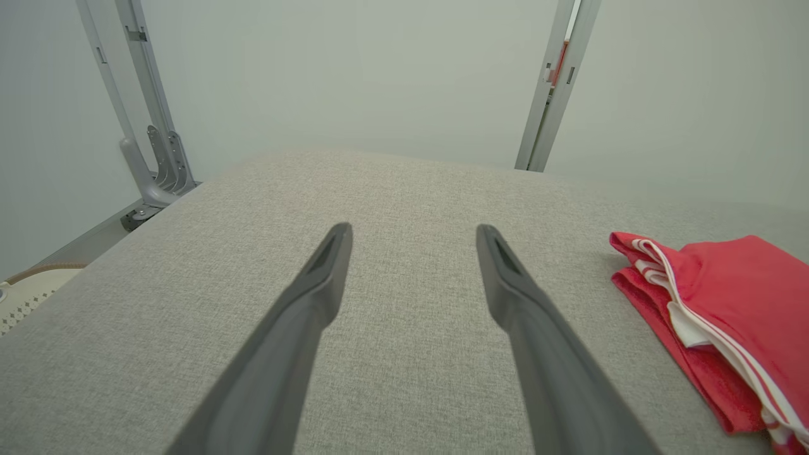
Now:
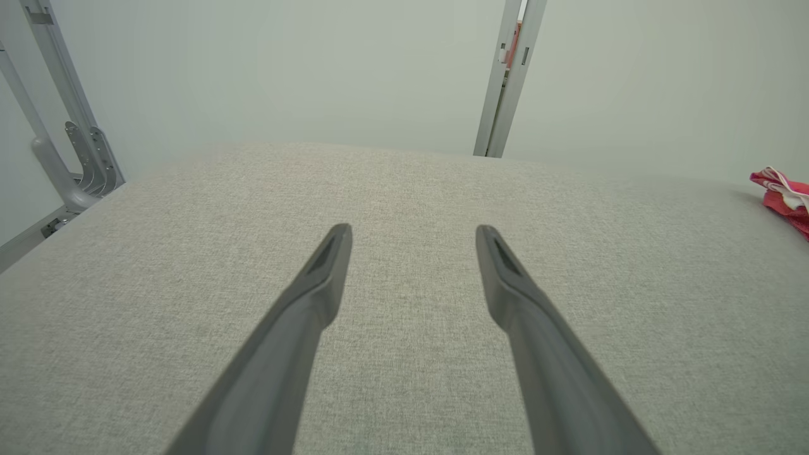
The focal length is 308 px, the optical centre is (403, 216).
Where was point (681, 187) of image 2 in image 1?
[729, 208]
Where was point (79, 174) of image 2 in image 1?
[155, 172]
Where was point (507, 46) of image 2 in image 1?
[553, 65]
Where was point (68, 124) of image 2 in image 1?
[150, 127]
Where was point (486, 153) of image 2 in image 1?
[528, 167]
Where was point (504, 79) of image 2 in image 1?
[549, 97]
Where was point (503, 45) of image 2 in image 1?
[548, 65]
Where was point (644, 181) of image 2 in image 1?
[690, 200]
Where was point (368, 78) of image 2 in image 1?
[417, 94]
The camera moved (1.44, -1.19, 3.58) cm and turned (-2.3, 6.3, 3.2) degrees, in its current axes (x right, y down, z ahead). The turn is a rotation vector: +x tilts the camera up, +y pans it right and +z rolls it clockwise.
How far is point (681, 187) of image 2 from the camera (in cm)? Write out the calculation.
In image 1: (729, 208)
Lens distortion: too large to triangulate
Depth by eye ≈ 44.2 cm
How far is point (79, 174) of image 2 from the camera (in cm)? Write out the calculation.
In image 1: (155, 172)
Lens distortion: too large to triangulate
Depth by eye ≈ 84.1 cm
